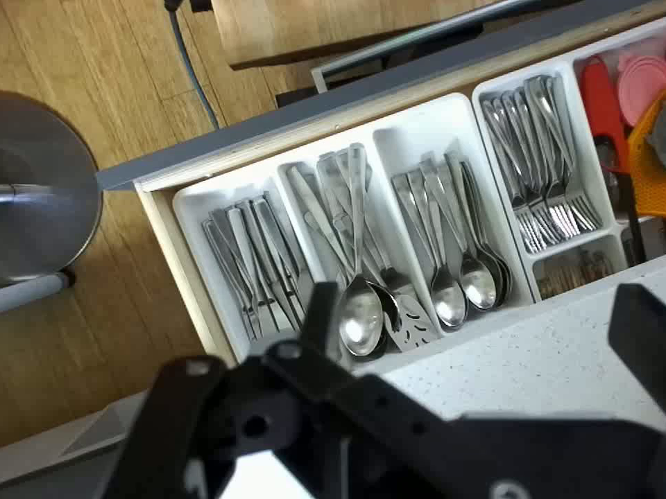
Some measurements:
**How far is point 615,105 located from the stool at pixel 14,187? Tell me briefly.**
Best guess: 127.4 centimetres.

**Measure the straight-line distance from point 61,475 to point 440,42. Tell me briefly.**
roughly 92.3 centimetres

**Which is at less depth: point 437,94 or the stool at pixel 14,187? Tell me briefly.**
Closer: point 437,94

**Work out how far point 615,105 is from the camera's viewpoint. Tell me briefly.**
59.2 centimetres, roughly.

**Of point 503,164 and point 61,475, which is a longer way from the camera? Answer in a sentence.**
My answer is point 61,475.

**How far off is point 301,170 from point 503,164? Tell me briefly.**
~24.8 centimetres

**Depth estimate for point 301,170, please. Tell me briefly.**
61.3 centimetres or so.

